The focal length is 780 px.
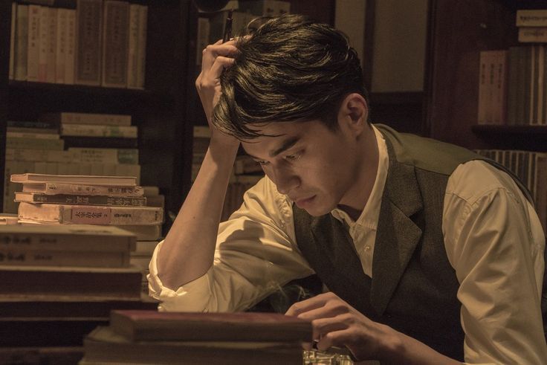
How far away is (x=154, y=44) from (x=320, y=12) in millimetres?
726

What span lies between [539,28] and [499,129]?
0.38 meters

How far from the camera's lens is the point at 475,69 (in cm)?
282

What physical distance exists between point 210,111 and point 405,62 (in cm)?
191

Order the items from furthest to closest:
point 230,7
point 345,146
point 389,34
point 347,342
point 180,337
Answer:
point 389,34, point 230,7, point 345,146, point 347,342, point 180,337

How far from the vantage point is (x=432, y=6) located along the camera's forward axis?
2.76 meters

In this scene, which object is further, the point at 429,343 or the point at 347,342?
the point at 429,343

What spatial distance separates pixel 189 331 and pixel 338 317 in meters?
0.41

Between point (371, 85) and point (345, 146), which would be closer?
point (345, 146)

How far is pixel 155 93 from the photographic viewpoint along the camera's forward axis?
9.53ft

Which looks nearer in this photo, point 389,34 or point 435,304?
point 435,304

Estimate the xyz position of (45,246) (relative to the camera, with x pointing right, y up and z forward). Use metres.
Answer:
(-0.25, -0.07, 0.88)

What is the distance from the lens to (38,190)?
1.47m

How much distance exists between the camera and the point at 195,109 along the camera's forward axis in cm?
298

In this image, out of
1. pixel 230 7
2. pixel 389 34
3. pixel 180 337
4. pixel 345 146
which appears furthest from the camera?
pixel 389 34

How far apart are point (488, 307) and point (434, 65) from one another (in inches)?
65.4

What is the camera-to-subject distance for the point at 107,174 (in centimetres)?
291

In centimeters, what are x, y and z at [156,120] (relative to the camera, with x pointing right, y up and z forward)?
(-44, 24, 296)

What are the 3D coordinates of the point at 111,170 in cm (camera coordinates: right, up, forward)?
(-60, 4, 290)

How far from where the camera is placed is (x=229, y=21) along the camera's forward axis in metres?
1.64

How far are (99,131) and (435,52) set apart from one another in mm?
1244

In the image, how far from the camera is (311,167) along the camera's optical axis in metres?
1.40

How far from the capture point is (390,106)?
3.30 metres
